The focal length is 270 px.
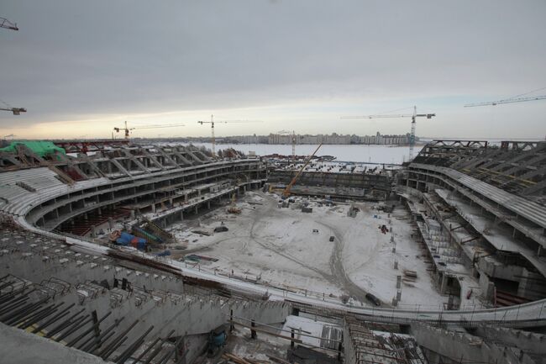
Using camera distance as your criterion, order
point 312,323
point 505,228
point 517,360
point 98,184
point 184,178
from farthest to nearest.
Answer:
point 184,178 > point 98,184 > point 505,228 > point 312,323 > point 517,360

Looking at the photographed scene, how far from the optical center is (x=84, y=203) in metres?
33.0

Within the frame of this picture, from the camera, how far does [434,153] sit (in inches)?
2205

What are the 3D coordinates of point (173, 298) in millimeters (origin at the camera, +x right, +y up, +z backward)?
(-3714, -4325, -10039)

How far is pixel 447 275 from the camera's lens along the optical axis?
2061 cm

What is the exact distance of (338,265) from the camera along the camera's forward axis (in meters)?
25.3

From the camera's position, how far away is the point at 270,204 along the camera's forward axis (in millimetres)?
47312

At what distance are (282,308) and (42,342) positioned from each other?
11.7 meters

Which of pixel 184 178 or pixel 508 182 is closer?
pixel 508 182

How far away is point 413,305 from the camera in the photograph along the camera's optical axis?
1909 cm

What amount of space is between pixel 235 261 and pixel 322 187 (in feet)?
113

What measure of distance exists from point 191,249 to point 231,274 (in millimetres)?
7897

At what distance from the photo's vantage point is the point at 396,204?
47.2 metres

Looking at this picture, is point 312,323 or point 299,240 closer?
point 312,323

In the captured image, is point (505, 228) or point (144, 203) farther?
point (144, 203)

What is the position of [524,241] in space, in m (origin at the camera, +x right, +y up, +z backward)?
(20.10, -4.77, -21.50)

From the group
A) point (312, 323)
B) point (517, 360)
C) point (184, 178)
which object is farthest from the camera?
point (184, 178)

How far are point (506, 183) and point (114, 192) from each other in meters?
48.4

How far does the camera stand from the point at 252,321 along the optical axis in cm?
1101

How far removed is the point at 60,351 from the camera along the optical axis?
268cm

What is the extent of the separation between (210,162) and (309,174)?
22.5 m

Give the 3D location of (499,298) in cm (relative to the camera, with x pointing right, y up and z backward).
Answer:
(1491, -769, -1772)

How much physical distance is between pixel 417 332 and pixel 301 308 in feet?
18.6
